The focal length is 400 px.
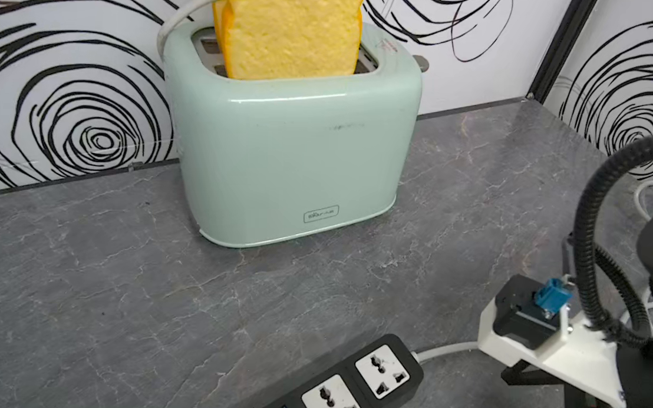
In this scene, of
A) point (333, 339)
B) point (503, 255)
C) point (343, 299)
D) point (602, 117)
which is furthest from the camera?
point (602, 117)

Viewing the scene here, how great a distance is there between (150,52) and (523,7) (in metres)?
0.566

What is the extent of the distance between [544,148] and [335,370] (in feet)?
1.763

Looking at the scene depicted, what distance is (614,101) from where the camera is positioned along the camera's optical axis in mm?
685

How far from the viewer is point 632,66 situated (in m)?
0.655

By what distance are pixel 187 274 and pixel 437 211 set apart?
0.298m

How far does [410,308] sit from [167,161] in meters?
0.350

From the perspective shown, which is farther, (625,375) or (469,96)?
(469,96)

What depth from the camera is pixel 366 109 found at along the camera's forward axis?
0.353 meters

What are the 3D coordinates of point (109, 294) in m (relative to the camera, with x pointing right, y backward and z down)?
(-0.187, -0.367, 0.078)

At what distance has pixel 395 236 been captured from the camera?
0.457 meters

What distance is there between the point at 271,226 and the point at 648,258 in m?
0.303

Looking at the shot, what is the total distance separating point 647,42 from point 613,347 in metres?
0.627

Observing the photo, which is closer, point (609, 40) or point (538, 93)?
point (609, 40)

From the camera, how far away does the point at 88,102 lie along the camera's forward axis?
1.525 feet

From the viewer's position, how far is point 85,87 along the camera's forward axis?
1.496 feet

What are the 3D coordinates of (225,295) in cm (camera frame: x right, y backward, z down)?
(-9.2, -37.6, 8.2)

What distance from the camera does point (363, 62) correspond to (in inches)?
15.13

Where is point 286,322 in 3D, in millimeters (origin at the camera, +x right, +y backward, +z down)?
(-36, -361, 104)

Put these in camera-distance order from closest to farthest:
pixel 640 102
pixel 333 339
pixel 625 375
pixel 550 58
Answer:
pixel 625 375 → pixel 333 339 → pixel 640 102 → pixel 550 58

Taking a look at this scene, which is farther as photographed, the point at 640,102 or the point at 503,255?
the point at 640,102

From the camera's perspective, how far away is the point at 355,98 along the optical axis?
344 millimetres

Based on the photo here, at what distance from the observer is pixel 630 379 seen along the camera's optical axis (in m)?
0.210
